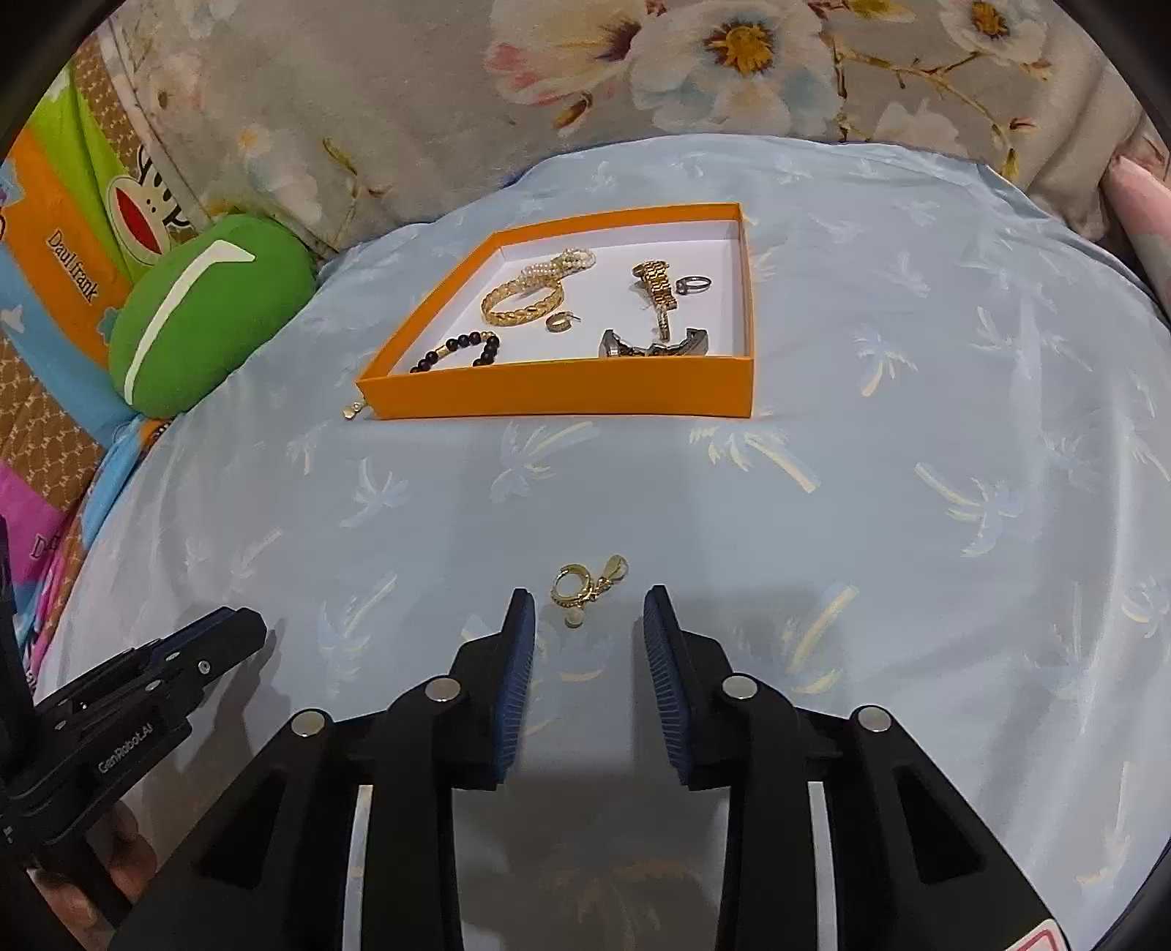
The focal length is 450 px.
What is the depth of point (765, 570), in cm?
13.8
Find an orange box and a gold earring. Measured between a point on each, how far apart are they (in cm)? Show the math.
Orange box: pixel (563, 395), depth ≈ 19.9 cm
Gold earring: pixel (585, 585), depth ≈ 14.9 cm
Gap across the image ≈ 7.5 cm
Depth gap = 19.9 - 14.9 = 5.0 cm
Total distance = √(gap across the image² + depth gap²) = √(7.5² + 5.0²) = 9.0 cm
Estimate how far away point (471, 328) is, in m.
0.291
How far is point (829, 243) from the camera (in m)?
0.258
